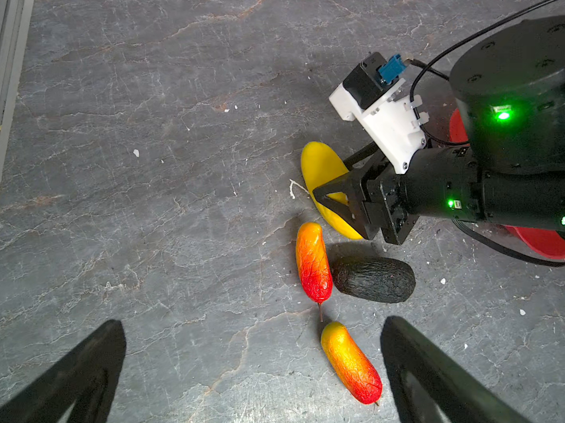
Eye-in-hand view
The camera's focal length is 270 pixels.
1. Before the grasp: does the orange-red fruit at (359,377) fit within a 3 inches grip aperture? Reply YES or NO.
YES.
